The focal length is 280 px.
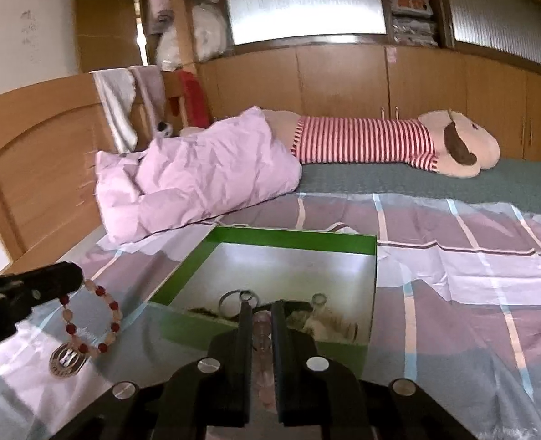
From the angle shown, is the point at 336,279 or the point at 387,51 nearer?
the point at 336,279

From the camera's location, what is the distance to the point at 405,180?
0.80 metres

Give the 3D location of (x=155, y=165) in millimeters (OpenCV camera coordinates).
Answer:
(-305, -150, 693)

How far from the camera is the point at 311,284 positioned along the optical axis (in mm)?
432

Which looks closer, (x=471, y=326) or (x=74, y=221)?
(x=471, y=326)

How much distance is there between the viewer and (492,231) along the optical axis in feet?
1.59

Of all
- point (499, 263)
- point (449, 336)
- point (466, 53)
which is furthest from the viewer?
point (466, 53)

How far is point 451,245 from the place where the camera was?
1.535ft

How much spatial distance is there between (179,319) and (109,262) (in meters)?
0.35

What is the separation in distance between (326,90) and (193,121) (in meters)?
0.59

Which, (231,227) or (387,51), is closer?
(231,227)

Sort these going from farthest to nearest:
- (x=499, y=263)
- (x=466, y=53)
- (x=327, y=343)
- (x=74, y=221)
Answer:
(x=466, y=53) > (x=74, y=221) > (x=499, y=263) > (x=327, y=343)

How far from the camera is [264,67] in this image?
1.12 metres

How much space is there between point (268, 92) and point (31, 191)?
40.20 inches

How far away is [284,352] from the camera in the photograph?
0.280ft

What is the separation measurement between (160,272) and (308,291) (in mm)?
286

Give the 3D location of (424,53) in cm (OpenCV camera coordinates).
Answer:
(66.1, -73.1, 91.7)

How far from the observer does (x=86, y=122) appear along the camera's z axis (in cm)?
62.6

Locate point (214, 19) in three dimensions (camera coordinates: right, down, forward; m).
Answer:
(-0.254, -0.950, 1.053)

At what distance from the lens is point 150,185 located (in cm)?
68.6

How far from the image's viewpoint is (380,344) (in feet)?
1.03

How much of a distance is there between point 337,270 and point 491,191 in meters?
0.64

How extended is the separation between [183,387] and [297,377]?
3.4 cm
